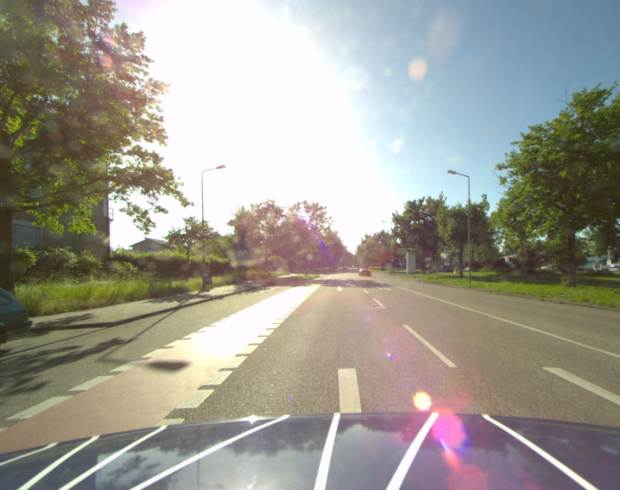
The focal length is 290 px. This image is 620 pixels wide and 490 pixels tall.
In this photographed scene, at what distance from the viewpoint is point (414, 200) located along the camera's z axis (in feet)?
123

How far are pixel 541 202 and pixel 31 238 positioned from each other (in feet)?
100

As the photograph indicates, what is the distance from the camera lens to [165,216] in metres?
14.9

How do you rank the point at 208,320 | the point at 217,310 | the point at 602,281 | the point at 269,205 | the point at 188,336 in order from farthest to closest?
the point at 269,205
the point at 602,281
the point at 217,310
the point at 208,320
the point at 188,336

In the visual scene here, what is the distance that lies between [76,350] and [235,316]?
4423 mm

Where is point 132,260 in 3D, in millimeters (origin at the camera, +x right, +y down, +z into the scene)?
(-15099, 1435, 26555)

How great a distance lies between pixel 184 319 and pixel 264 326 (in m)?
3.56

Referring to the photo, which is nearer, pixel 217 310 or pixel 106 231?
pixel 217 310

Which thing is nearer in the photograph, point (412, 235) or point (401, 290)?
point (401, 290)

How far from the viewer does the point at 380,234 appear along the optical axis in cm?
7227

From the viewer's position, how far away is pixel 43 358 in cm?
637

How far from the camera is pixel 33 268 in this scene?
18.7 m

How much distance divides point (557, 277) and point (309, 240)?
26.4 metres

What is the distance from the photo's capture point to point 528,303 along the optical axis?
11997mm

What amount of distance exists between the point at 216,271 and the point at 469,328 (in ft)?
102

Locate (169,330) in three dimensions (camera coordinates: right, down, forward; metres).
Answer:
(-3.91, 2.46, 8.45)

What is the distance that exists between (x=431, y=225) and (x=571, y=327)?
29.0 meters

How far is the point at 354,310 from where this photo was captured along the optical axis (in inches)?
411

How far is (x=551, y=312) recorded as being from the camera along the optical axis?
956 cm

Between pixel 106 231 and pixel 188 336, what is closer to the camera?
pixel 188 336

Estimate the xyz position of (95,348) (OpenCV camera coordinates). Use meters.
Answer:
(-4.88, 2.40, 7.02)

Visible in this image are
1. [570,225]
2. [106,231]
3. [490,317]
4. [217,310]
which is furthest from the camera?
[106,231]

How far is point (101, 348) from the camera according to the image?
6931 mm
